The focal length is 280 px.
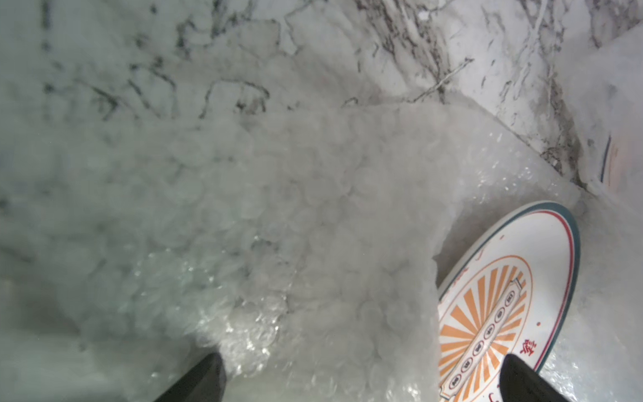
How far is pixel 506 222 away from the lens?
0.138 meters

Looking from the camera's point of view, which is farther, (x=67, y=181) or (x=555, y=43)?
(x=555, y=43)

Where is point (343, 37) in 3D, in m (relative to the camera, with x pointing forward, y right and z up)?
(0.091, 0.008, 0.049)

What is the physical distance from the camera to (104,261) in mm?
78

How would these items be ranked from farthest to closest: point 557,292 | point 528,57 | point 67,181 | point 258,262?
1. point 557,292
2. point 528,57
3. point 258,262
4. point 67,181

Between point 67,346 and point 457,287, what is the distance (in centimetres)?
15.7

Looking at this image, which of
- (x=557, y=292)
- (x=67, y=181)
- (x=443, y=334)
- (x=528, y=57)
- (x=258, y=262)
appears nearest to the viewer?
(x=67, y=181)

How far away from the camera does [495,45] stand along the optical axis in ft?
0.395

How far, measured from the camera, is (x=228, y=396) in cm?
11.7

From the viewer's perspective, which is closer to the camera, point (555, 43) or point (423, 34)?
point (423, 34)

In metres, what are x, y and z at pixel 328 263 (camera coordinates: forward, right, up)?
(0.109, 0.004, -0.023)

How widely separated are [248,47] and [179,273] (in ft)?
0.207

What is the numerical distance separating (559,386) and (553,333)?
82 millimetres

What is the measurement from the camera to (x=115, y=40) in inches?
2.74

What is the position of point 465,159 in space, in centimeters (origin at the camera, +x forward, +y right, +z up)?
(13.0, 7.1, 1.9)

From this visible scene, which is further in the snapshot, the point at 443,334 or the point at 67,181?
the point at 443,334

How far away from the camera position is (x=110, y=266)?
7.9cm

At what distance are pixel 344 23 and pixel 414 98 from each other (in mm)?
38

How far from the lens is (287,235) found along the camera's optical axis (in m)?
0.098

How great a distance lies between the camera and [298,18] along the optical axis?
84mm

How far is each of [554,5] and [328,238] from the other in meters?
0.160

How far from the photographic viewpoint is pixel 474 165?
134mm
